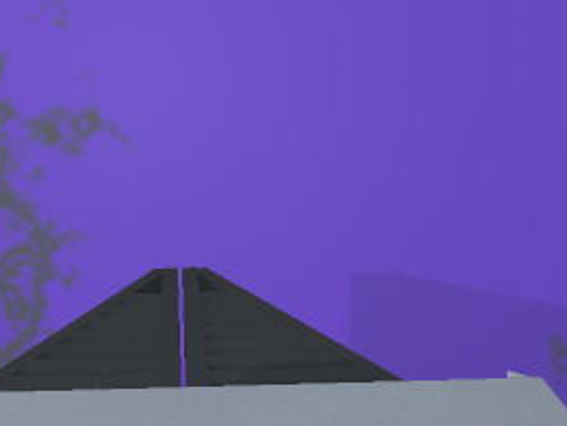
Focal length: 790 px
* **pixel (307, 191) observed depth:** 151 millimeters
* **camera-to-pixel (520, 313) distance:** 167 millimeters
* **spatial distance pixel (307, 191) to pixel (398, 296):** 29 millimeters
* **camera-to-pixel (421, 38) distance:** 144 millimeters
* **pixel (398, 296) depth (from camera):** 162 millimeters
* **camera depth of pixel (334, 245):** 156 millimeters
